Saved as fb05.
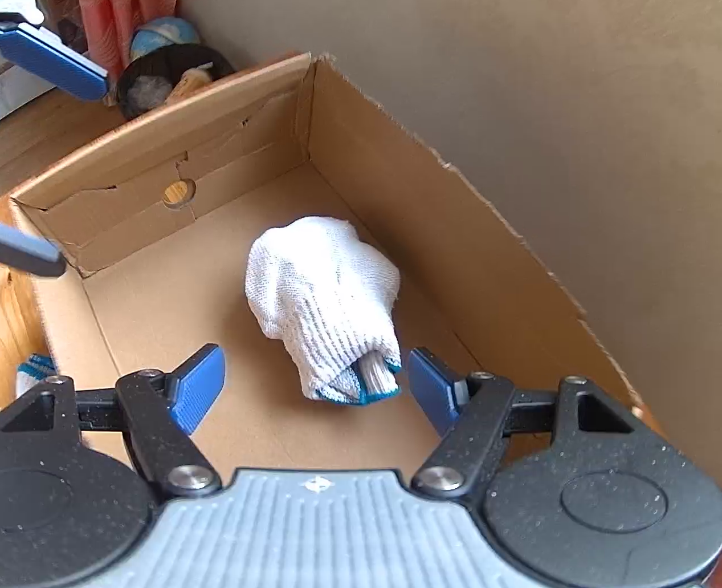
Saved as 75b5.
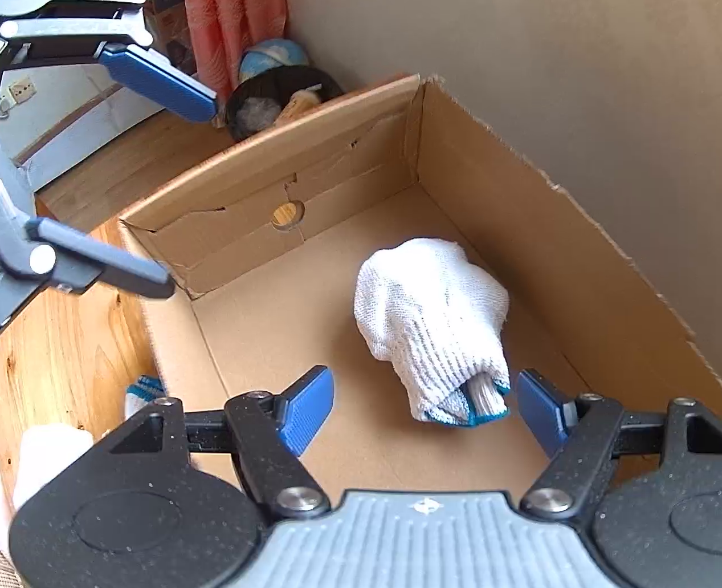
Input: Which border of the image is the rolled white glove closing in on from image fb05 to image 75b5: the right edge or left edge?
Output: right edge
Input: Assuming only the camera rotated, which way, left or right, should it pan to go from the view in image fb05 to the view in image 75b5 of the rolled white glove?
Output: left
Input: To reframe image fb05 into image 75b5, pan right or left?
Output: left
